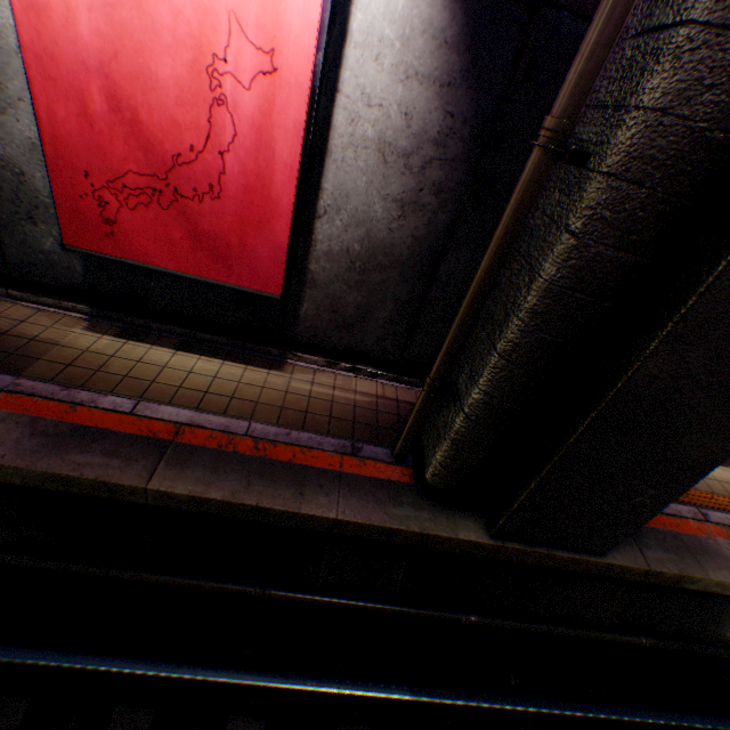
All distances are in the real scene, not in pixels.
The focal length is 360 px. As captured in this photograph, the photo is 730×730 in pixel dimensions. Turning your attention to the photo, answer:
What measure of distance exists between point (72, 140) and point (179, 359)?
276 cm

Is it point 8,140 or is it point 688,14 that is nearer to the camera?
point 688,14

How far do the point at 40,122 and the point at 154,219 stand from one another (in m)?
1.26

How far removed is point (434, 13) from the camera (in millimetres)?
3660

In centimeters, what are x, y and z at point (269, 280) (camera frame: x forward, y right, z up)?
(464, -121, 108)

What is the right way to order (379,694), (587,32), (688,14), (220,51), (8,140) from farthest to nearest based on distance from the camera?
1. (8,140)
2. (379,694)
3. (220,51)
4. (587,32)
5. (688,14)

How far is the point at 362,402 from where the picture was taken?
5645mm

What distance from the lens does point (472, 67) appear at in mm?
3920

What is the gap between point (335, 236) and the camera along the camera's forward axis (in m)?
4.97

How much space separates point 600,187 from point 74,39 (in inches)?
185

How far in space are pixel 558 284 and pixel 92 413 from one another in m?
5.08

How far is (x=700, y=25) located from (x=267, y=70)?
3.24m

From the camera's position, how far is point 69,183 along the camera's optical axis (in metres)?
4.02

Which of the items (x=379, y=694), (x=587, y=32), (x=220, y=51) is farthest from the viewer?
(x=379, y=694)

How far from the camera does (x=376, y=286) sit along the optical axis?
539 cm

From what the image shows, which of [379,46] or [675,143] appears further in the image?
[379,46]

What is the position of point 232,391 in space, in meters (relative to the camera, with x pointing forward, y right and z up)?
(5.11, -1.86, -0.37)

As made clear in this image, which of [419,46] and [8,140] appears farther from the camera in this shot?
[8,140]

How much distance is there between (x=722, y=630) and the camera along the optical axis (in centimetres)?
518

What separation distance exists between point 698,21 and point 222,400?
5.35m

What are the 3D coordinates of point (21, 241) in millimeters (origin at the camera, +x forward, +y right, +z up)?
(5070, -4777, 1719)

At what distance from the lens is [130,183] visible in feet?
13.1

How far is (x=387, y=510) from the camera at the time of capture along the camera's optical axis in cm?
426
